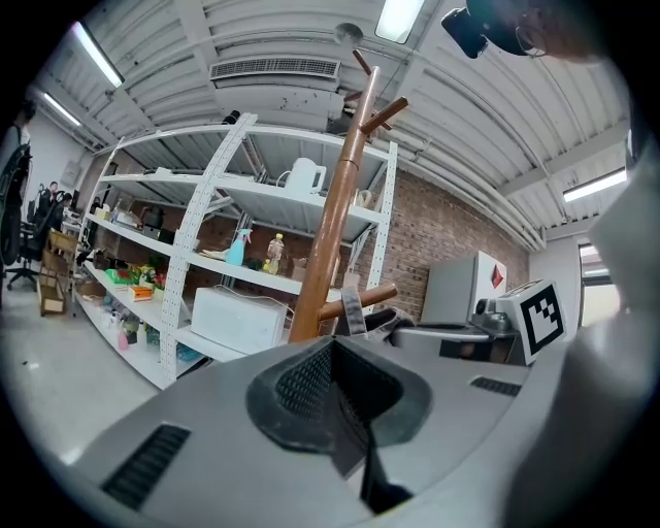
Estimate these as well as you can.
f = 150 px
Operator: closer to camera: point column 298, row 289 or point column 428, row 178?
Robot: point column 298, row 289
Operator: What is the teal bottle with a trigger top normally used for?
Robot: Spraying liquid, such as cleaner
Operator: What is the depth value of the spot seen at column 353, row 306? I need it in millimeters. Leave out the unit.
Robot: 157
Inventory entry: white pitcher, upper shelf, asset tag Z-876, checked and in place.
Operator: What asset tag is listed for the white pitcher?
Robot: Z-876
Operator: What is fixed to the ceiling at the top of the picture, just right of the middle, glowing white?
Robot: It is a rectangular ceiling light.
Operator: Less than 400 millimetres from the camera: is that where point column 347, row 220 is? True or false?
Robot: False.
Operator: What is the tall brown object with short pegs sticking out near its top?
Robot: It is a wooden coat rack.
